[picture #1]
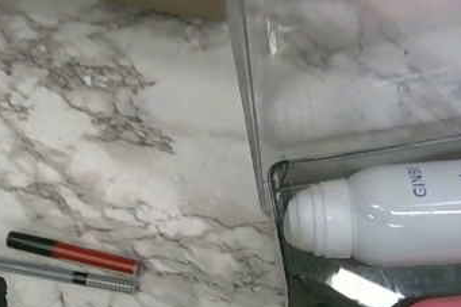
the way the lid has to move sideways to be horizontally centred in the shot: left.
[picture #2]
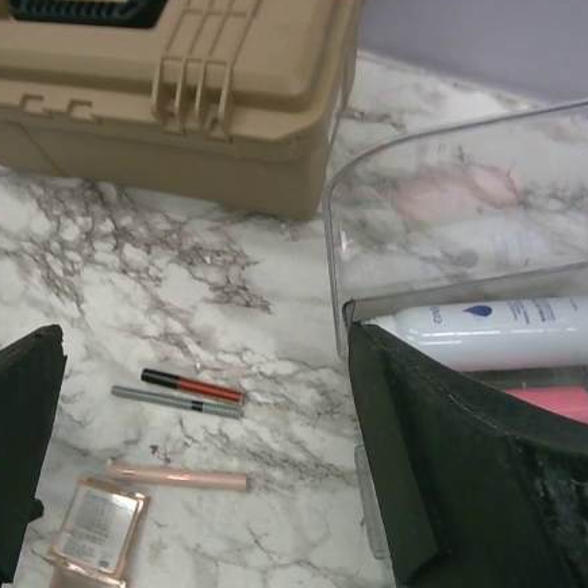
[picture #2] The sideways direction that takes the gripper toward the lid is left.
